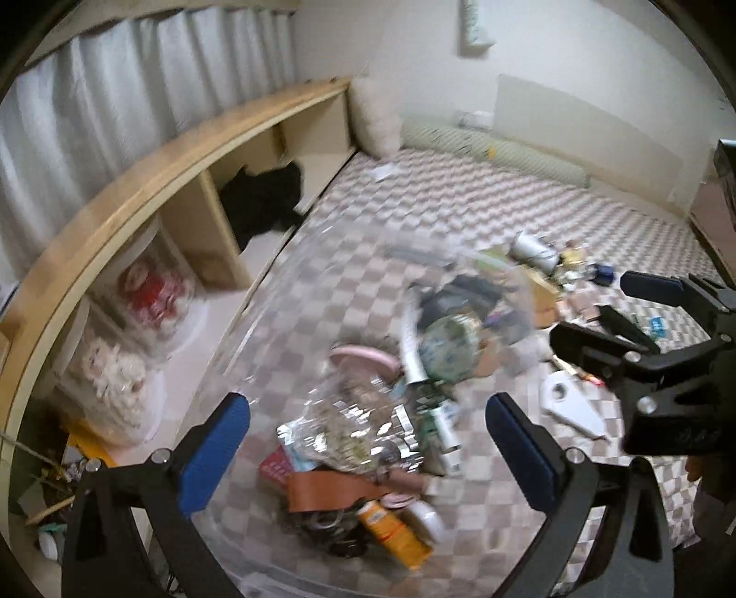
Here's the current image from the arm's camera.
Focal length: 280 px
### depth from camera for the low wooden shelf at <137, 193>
0.218m

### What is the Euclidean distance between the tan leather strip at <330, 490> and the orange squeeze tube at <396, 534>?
0.085m

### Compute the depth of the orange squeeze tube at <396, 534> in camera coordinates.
0.226m

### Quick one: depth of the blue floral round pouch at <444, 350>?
0.357m

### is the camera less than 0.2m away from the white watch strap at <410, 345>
No

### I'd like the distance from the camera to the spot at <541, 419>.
0.374m

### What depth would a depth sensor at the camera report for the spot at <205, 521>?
0.271m

